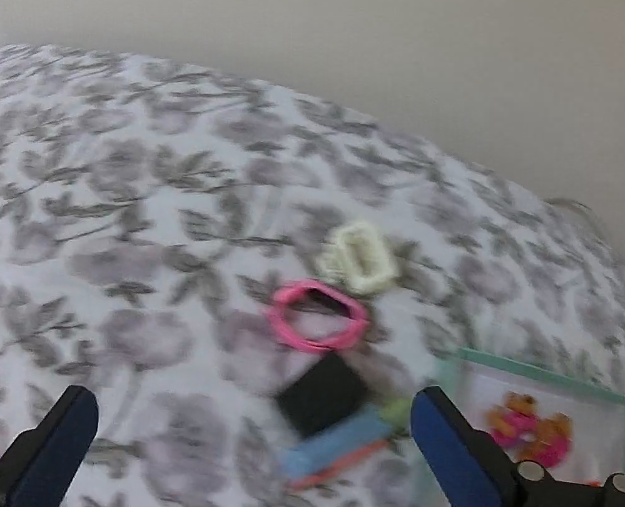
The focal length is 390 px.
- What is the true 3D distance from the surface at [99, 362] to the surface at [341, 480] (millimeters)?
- Straight line: 182 millimeters.
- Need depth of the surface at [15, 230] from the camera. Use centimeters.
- That's 26.9 centimeters.
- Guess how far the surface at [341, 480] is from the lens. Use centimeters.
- The surface at [341, 480] sits about 21.7 centimeters away.
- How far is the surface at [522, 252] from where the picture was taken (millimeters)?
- Its depth is about 354 millimeters.
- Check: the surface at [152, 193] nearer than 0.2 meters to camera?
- no
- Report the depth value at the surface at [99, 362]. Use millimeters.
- 227 millimeters, roughly.
